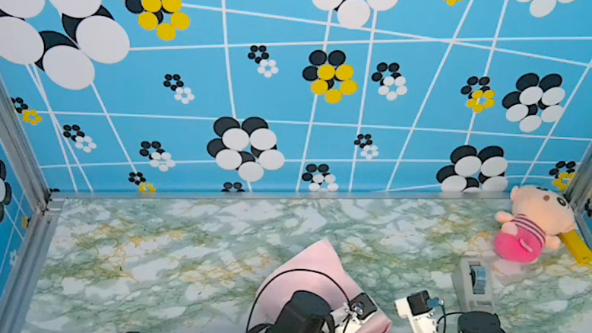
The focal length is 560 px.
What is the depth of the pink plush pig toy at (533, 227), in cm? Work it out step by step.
Actual size ≈ 11.6 cm
Endpoints: (511, 205), (555, 249)
Size in pixels = √((555 − 511)² + (249 − 205)²) = 62 px
Depth = focal length × actual size ÷ size in pixels = 560 × 11.6 ÷ 62 = 104.8 cm
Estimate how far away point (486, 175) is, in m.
1.232
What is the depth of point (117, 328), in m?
1.025
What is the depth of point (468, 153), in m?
1.188
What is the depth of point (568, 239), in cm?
112.9
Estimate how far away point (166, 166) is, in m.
1.220
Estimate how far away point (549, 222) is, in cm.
109.7
